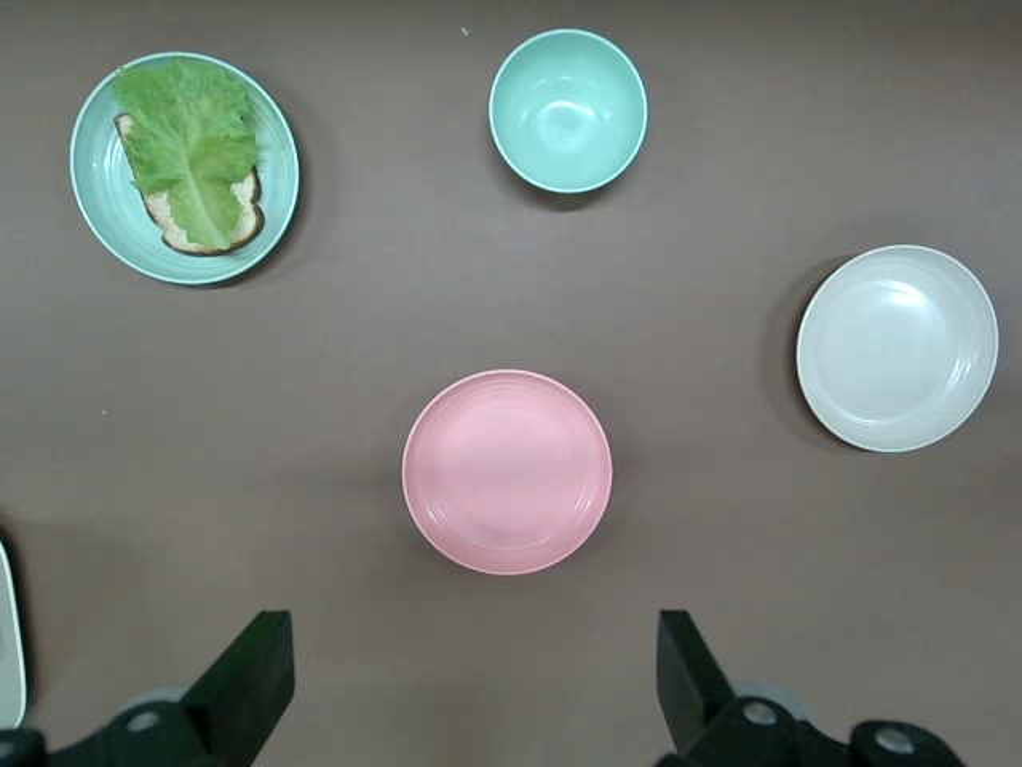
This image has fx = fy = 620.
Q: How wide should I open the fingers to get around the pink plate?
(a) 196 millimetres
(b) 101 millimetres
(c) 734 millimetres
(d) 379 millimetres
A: (a) 196 millimetres
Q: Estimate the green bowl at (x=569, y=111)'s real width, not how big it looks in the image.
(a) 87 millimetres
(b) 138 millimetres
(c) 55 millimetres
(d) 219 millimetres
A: (b) 138 millimetres
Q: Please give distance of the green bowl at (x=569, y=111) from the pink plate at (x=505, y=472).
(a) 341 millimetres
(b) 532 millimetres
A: (a) 341 millimetres
